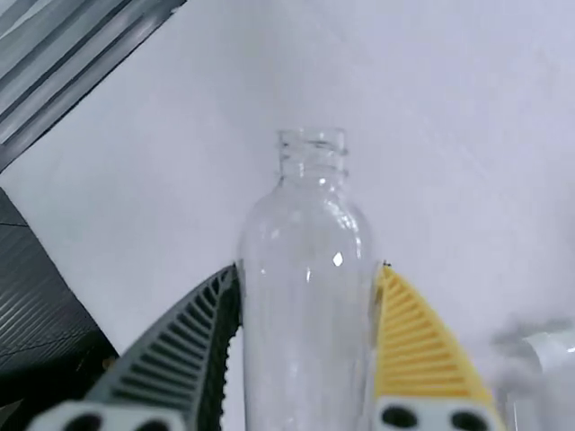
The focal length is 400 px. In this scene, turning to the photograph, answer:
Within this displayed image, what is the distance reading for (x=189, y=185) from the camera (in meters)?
0.324

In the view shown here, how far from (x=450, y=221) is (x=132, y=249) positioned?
24.5cm

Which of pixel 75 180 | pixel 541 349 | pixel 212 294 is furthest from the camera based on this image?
pixel 75 180

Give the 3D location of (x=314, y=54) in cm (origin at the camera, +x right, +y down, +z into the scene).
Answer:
(2.1, -12.9, 32.4)

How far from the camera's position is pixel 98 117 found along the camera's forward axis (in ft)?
1.138

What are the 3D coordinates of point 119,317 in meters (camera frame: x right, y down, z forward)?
(-0.133, 0.080, 0.321)

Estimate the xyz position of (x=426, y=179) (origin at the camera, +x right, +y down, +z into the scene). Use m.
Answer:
(0.100, -0.027, 0.296)

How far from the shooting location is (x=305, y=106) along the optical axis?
0.318m

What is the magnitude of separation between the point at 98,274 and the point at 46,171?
0.103 meters

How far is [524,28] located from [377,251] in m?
0.199

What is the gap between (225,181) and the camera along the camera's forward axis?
31.9cm

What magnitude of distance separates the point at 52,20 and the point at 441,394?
0.419 metres

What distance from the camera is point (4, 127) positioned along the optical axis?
0.359m

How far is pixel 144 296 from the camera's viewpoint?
1.048ft

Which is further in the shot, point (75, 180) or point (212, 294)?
point (75, 180)

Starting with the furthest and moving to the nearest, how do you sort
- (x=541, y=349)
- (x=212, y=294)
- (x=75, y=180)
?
(x=75, y=180)
(x=541, y=349)
(x=212, y=294)

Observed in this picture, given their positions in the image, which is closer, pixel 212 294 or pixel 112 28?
pixel 212 294

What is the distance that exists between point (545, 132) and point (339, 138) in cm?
14.5

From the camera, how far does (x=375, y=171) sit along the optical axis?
0.302 m

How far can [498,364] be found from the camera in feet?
0.886

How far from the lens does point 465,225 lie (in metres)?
0.286

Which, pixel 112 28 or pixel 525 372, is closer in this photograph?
pixel 525 372

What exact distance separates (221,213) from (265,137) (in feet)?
0.226
